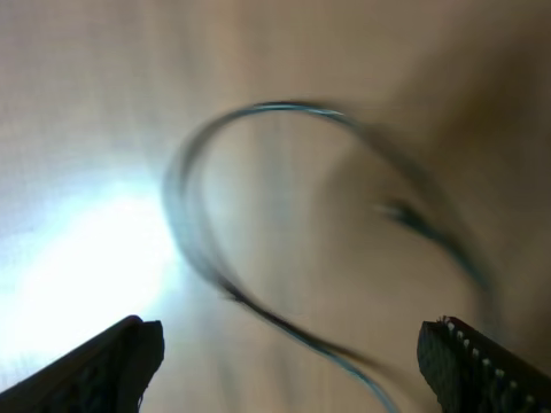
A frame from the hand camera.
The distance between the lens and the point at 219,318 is 241 mm.
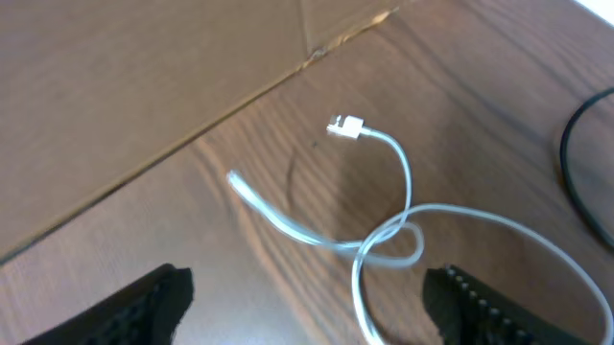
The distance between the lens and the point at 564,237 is 213 mm.
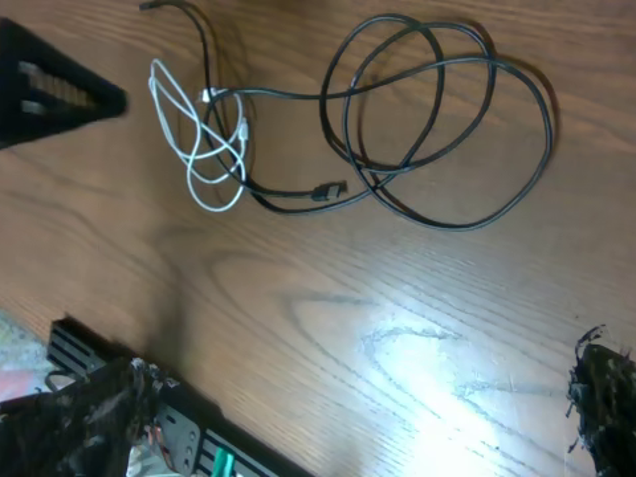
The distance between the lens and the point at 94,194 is 599 mm.
